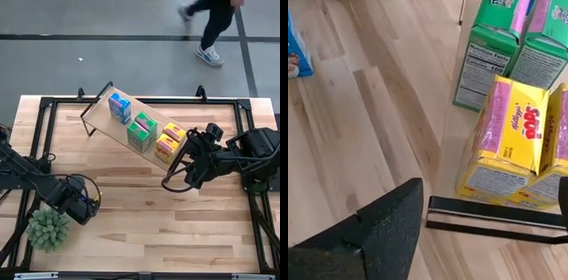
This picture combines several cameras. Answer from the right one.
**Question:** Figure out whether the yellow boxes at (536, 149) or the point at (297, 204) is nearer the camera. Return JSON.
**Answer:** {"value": "yellow boxes at (536, 149)"}

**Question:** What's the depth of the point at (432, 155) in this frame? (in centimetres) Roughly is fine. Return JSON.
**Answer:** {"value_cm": 46}

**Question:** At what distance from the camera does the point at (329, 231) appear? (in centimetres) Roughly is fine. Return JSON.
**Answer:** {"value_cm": 7}

